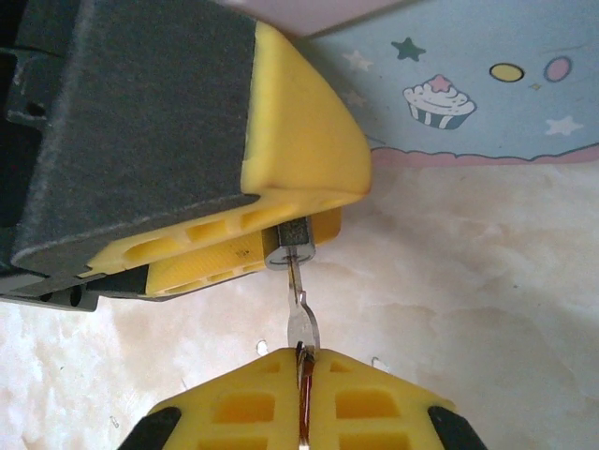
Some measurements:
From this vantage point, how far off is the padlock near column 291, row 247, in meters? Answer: 0.100
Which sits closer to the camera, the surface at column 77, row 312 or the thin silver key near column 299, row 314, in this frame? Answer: thin silver key near column 299, row 314
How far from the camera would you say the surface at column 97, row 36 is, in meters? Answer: 0.069
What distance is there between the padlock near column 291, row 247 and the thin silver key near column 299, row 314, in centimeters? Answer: 1.8
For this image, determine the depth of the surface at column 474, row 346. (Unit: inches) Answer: 5.2
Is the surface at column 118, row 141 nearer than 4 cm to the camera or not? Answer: no
